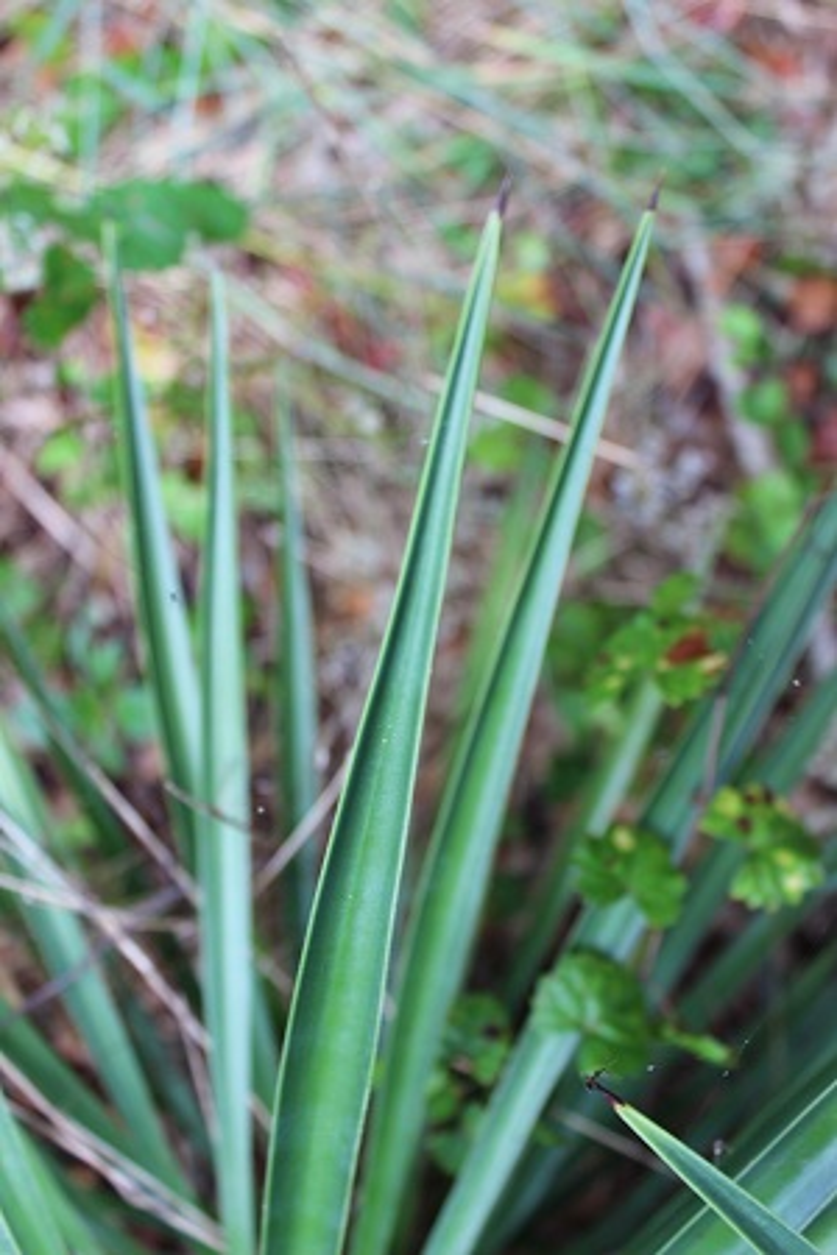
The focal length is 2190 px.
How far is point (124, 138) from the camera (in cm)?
145.9
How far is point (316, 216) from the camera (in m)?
1.434
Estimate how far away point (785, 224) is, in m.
1.432
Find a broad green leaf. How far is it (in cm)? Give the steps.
Location: (157, 575)
Edge pixels: (112, 235), (191, 860)
Size in the image = √((191 - 112)² + (860 - 235)²) = 630 px
True size ≈ 28.1 cm
Depth = focal length · true size / size in the image = 2190 · 28.1 / 630 = 97.7 cm
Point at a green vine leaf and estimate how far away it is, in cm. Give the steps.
Location: (765, 846)
Edge pixels: (726, 787), (799, 902)
Size in the image = √((799 - 726)² + (902 - 787)²) = 136 px
True size ≈ 5.8 cm
Depth = focal length · true size / size in the image = 2190 · 5.8 / 136 = 93.4 cm
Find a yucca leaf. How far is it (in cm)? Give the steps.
Location: (294, 684)
Edge pixels: (283, 400), (299, 946)
Size in the image = √((299 - 283)² + (946 - 400)²) = 546 px
True size ≈ 27.4 cm
Depth = focal length · true size / size in the image = 2190 · 27.4 / 546 = 109.9 cm
